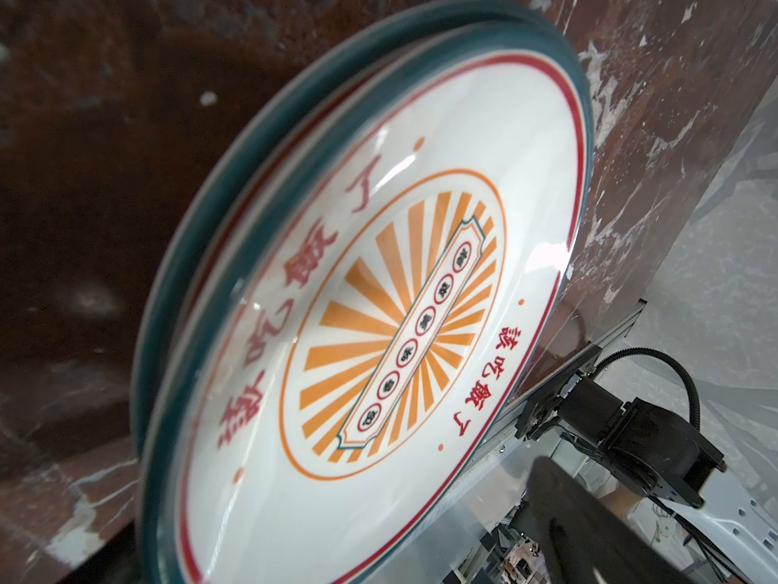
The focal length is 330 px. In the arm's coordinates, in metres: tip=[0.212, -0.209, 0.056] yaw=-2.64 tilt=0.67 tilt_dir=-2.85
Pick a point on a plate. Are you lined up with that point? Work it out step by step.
Plate: pixel (349, 359)
Going straight down, the gripper lands at: (325, 414)
Offset right in the picture ≈ 0.012 m
Offset up in the picture ≈ 0.016 m
Picture right, in the arm's axes = (cos(yaw), sin(yaw)) = (cos(-2.64), sin(-2.64)) = (-0.877, -0.481)
Picture up, in the arm's axes = (-sin(yaw), cos(yaw)) = (0.481, -0.877)
Move = offset right * picture right + offset up * picture up = 0.012 * (-0.877, -0.481) + 0.016 * (0.481, -0.877) = (-0.003, -0.020) m
Target = tip + move = (0.212, -0.209) + (-0.003, -0.020) = (0.209, -0.229) m
Length of the move = sqrt((-0.003)^2 + (-0.020)^2) = 0.02022 m
Lined up (within 0.02 m)? 0.02022 >= 0.02, so no
